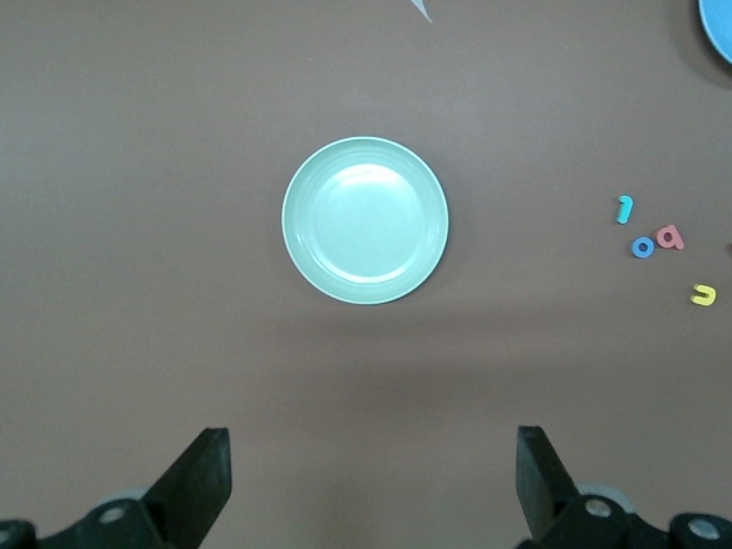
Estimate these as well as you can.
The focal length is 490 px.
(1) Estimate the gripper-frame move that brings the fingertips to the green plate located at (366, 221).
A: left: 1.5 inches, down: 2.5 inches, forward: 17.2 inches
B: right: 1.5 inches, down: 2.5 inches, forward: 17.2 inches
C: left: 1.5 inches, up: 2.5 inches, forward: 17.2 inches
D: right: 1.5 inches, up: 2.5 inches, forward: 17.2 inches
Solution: C
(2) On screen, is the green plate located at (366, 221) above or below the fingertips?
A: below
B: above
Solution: B
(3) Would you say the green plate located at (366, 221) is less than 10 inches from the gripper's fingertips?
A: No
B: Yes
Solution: A
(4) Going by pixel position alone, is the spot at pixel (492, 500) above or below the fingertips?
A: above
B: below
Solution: B
